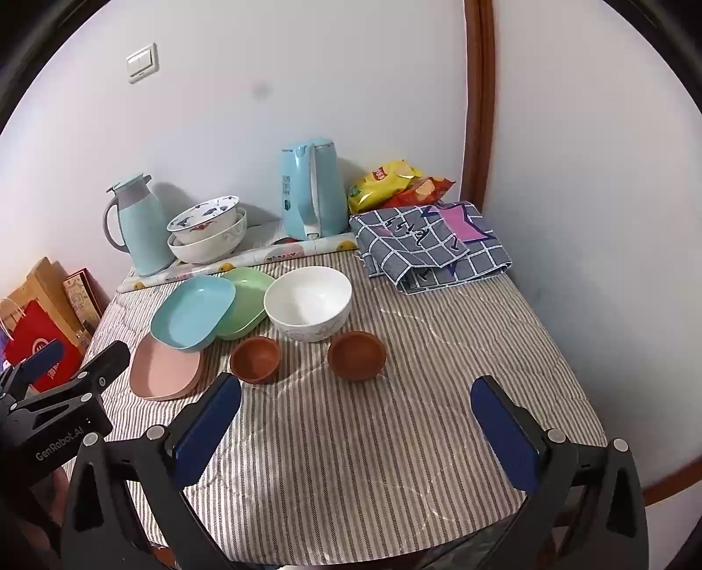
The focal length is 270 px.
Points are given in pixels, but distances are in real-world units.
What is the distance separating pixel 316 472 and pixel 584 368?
51.4 centimetres

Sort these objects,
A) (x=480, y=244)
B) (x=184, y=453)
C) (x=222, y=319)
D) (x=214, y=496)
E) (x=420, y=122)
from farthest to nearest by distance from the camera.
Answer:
(x=420, y=122), (x=480, y=244), (x=222, y=319), (x=214, y=496), (x=184, y=453)

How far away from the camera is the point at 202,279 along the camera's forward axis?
402 mm

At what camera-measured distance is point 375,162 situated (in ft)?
1.995

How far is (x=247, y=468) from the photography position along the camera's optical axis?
246 mm

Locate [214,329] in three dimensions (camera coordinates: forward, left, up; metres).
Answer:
(0.323, 0.190, -0.040)

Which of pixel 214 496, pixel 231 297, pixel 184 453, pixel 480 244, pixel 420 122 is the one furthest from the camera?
pixel 420 122

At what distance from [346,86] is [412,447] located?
0.684 metres

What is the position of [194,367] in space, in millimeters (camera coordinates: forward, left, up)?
(334, 238, -99)

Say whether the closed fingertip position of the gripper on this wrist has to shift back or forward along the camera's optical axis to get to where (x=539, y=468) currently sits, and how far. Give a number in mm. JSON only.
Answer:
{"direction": "back", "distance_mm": 77}

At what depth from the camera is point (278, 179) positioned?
592 millimetres

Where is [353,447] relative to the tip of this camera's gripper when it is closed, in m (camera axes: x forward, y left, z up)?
(0.138, 0.005, -0.128)

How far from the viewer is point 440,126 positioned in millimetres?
561

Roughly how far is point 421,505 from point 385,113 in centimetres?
72.6

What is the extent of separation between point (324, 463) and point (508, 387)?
9.79 inches

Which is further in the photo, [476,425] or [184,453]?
[476,425]

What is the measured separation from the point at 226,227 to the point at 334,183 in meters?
0.243

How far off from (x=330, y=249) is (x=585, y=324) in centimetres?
52.7

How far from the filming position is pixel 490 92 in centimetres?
45.1

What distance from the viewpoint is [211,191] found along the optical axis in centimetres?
56.5

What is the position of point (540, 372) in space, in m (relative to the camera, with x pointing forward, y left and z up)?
(0.314, -0.264, -0.105)

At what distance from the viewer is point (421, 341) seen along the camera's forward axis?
14.56 inches

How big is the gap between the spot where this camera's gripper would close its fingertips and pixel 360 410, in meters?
0.196

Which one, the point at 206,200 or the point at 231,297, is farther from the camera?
the point at 206,200

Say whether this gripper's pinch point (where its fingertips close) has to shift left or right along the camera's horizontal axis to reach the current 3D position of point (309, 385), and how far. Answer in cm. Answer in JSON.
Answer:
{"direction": "left", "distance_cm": 6.2}

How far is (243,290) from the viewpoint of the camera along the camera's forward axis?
0.460 meters

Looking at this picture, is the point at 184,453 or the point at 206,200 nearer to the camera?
the point at 184,453
